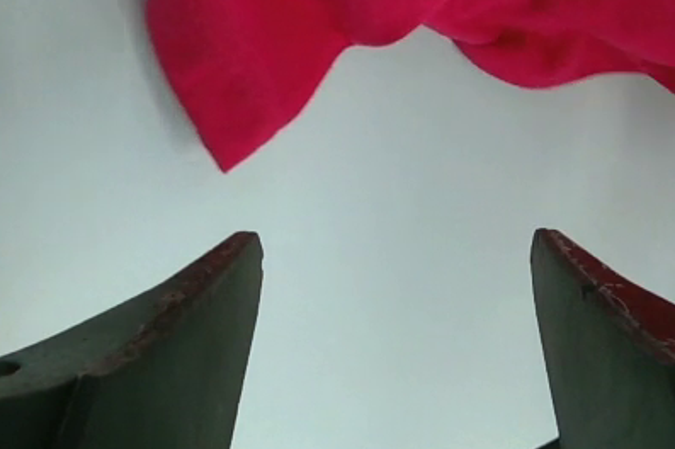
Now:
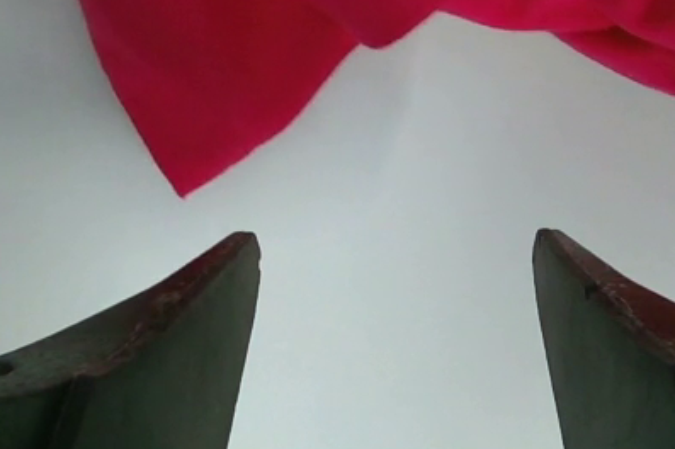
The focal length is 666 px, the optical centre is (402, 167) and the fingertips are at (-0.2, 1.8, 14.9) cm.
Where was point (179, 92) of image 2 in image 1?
[228, 83]
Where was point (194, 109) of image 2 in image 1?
[238, 97]
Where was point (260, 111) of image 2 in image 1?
[283, 98]
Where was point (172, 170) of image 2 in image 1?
[217, 149]
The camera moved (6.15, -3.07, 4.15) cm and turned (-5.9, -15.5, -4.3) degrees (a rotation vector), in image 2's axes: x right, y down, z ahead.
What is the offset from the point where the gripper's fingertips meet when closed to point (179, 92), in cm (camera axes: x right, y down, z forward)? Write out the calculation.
Same point in image 1: (228, 83)
Lens distortion: small
With the camera's turn undone = (228, 83) rotated by (5.9, 15.5, 4.3) degrees = (420, 10)
Disparity in x = 420 − 179 = 241 px
Pixels from centre = 420 − 402 = 18 px
Depth = (focal length × move right − pixels from centre × move ahead) ÷ disparity = (666 × 6.15 − 18 × 4.15) ÷ 241 = (4095.9 − 74.7) ÷ 241 = 4021.2 ÷ 241 = 16.7 cm
Right of the camera = (x − centre x) × depth ÷ focal length = (179 − 402) × 16.7 ÷ 666 = -5.6 cm
Down from the camera = (y − centre y) × depth ÷ focal length = (92 − 167) × 16.7 ÷ 666 = -1.9 cm
Offset = (right, down, depth) − fingertips = (-5.6, -1.9, 16.7) − (-0.2, 1.8, 14.9) = (-5.4, -3.7, 1.8) cm
Between the fingers? no
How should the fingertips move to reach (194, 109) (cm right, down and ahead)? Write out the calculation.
Same point in image 1: (238, 97)
Lens distortion: small
With the camera's turn undone = (238, 97) rotated by (5.9, 15.5, 4.3) degrees = (428, 24)
Disparity in x = 428 − 194 = 234 px
Pixels from centre = 428 − 402 = 26 px
Depth = (focal length × move right − pixels from centre × move ahead) ÷ disparity = (666 × 6.15 − 26 × 4.15) ÷ 234 = (4095.9 − 107.9) ÷ 234 = 3988 ÷ 234 = 17.0 cm
Right of the camera = (x − centre x) × depth ÷ focal length = (194 − 402) × 17.0 ÷ 666 = -5.3 cm
Down from the camera = (y − centre y) × depth ÷ focal length = (109 − 167) × 17.0 ÷ 666 = -1.5 cm
Offset = (right, down, depth) − fingertips = (-5.3, -1.5, 17.0) − (-0.2, 1.8, 14.9) = (-5.1, -3.3, 2.1) cm
Between the fingers? no
